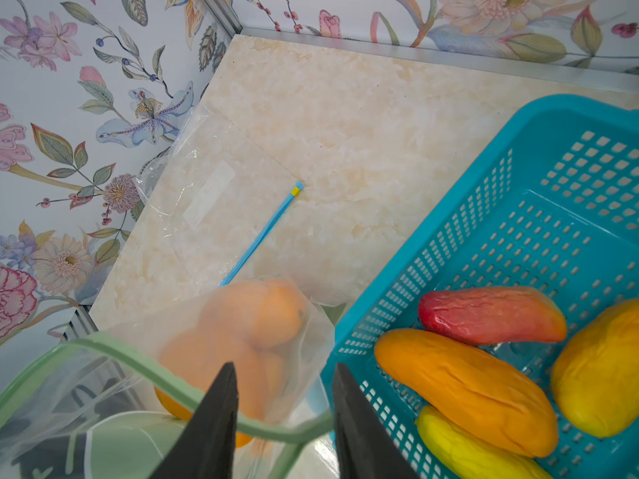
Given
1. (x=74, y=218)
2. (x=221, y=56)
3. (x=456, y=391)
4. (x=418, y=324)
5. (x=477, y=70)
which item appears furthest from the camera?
(x=221, y=56)

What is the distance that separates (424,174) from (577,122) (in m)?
0.149

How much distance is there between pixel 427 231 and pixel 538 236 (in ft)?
0.489

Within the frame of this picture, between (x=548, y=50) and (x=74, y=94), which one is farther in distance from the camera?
(x=74, y=94)

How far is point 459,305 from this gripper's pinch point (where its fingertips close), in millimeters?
245

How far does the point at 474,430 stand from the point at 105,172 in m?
0.717

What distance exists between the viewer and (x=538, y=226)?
322 millimetres

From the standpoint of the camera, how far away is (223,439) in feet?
0.251

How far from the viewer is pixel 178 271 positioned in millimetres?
497

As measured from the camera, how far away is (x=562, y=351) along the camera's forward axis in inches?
11.44

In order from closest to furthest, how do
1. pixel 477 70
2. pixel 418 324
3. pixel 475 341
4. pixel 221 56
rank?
pixel 475 341 → pixel 418 324 → pixel 477 70 → pixel 221 56

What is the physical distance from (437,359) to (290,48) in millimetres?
534

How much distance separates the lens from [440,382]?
26.6 centimetres

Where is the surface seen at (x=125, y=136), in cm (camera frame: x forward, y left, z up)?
(52.8, 42.1, 20.9)

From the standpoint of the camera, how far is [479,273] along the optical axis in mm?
330

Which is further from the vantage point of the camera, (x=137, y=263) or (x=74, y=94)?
(x=137, y=263)

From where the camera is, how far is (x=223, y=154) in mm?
513

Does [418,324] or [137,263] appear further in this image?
[137,263]

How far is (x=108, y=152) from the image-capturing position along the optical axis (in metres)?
0.516

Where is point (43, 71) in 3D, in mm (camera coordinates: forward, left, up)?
(386, 462, 262)

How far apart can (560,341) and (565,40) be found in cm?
31.3

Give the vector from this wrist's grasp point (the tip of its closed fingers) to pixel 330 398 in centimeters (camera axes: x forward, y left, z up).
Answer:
(19.8, -2.1, -11.0)

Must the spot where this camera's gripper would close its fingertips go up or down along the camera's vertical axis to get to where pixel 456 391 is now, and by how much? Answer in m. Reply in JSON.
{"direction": "down", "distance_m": 0.078}

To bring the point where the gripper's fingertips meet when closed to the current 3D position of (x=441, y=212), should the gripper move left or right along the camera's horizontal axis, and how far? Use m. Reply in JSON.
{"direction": "right", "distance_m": 0.120}

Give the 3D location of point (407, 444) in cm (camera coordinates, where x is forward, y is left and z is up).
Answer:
(29.8, -8.9, -19.8)

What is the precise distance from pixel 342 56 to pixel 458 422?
0.493 meters

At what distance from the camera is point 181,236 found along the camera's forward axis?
512 millimetres
